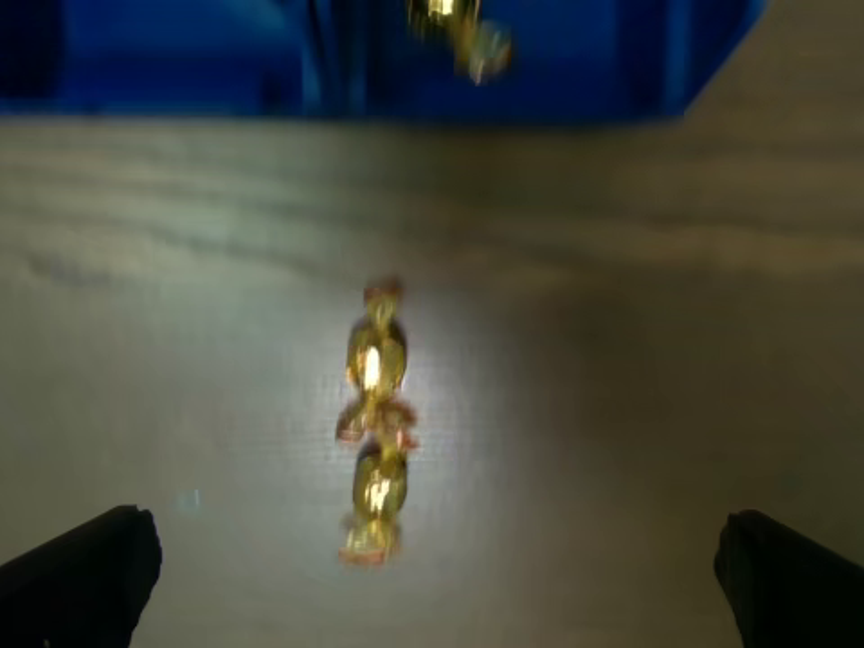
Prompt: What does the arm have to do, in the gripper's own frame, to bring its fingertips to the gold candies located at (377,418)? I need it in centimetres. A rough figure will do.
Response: left: 3, then down: 6, then forward: 11

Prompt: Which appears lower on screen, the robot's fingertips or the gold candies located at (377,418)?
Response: the robot's fingertips

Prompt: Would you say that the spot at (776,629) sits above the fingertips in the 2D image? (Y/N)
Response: N

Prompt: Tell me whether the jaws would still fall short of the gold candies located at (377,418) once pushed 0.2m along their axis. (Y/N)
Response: N

